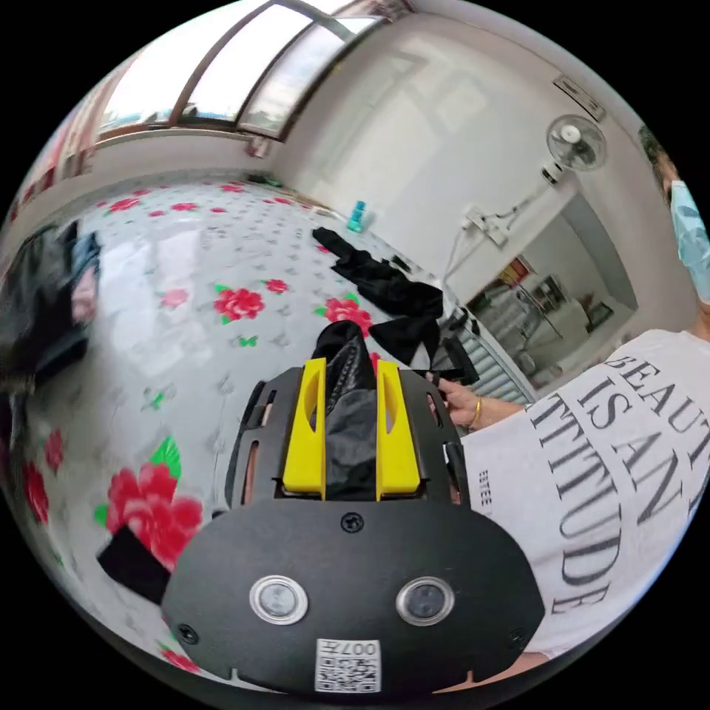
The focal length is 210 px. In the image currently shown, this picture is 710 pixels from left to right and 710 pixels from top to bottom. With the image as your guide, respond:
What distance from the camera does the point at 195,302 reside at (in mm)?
418

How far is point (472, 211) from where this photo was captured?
981 mm

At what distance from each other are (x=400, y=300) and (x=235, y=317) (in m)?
0.601

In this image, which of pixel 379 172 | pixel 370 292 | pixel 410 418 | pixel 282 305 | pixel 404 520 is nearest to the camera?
pixel 404 520

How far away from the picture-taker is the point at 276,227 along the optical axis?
838mm

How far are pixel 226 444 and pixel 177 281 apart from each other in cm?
45.9

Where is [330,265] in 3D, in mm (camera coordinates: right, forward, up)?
(-117, 846, 412)

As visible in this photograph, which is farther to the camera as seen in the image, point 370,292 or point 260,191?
point 260,191

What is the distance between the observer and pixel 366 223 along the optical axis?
132.4 cm

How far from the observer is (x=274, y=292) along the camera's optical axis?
1.903 feet

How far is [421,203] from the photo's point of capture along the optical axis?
1.097m

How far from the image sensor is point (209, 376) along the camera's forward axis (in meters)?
0.350

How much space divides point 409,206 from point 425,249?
0.315 m

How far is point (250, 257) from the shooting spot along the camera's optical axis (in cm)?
61.9

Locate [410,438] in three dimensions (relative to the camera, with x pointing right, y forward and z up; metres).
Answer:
(0.020, 0.076, -0.030)

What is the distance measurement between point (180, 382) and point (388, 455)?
42.0cm

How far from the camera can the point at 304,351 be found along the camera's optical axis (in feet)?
1.678

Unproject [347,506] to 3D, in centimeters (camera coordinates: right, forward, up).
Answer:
(-0.3, 4.9, -4.1)

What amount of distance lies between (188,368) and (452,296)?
4.891ft

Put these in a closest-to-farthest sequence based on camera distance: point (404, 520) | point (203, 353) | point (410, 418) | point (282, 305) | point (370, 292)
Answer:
point (404, 520)
point (410, 418)
point (203, 353)
point (282, 305)
point (370, 292)

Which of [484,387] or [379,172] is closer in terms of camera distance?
[379,172]

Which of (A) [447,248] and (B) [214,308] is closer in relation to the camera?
(B) [214,308]

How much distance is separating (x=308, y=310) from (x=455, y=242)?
114.2 cm
